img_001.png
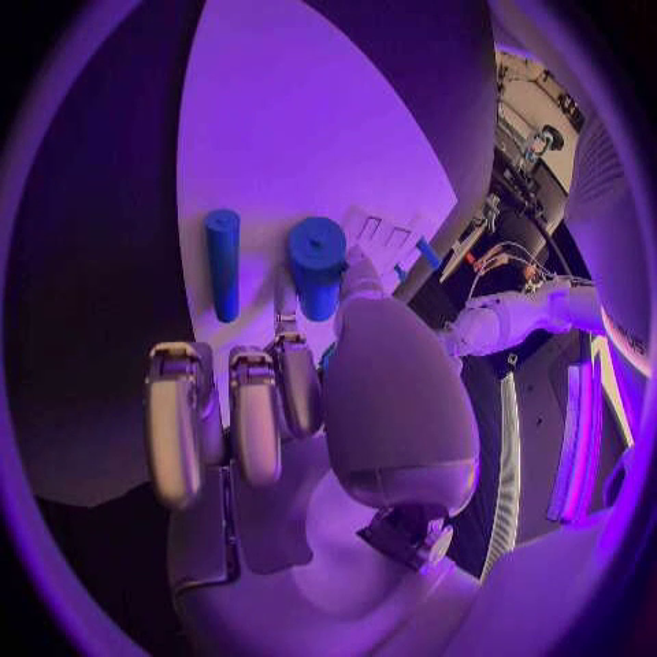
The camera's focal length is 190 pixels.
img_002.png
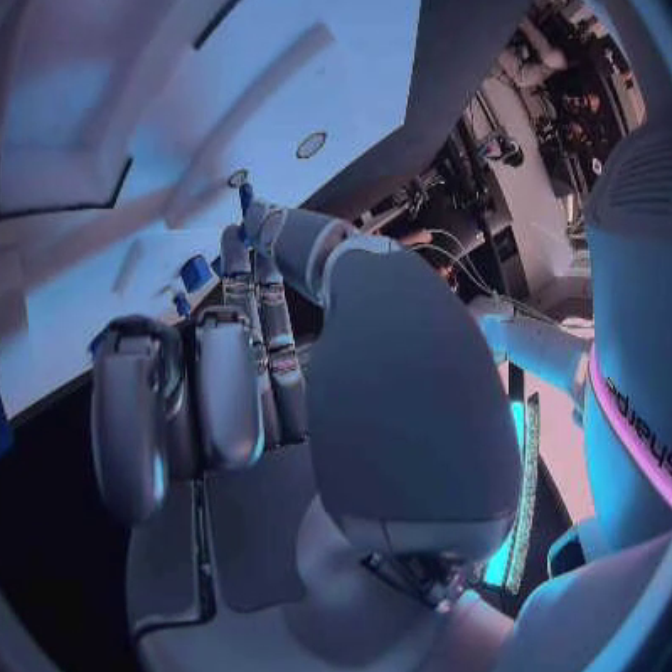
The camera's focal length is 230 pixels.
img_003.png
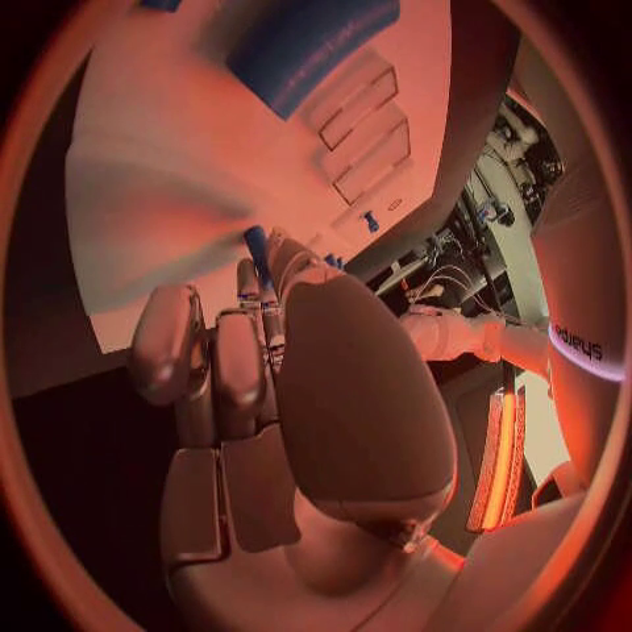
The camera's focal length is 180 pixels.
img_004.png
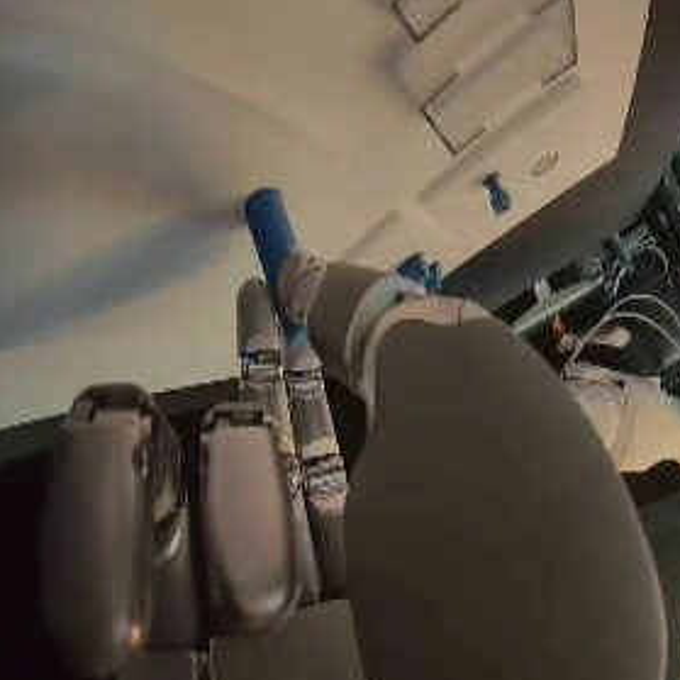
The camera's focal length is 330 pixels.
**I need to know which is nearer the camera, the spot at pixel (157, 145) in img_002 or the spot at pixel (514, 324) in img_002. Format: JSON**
{"answer": "spot at pixel (157, 145) in img_002"}

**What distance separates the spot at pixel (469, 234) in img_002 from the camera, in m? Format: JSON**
{"answer_m": 1.219}

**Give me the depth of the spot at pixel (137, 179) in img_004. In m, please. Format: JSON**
{"answer_m": 0.106}

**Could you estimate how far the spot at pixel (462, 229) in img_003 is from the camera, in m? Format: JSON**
{"answer_m": 0.504}

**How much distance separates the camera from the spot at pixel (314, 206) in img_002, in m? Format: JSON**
{"answer_m": 0.277}

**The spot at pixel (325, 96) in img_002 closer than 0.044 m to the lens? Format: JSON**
{"answer": false}

